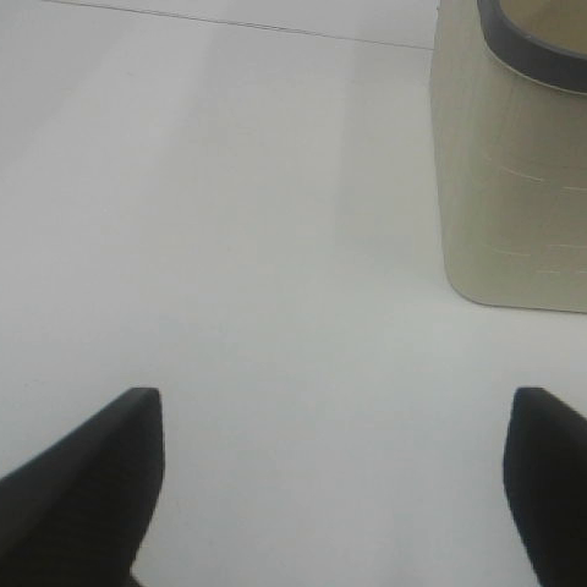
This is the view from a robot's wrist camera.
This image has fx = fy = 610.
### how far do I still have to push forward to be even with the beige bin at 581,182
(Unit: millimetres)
240mm

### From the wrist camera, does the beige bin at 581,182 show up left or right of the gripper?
Right

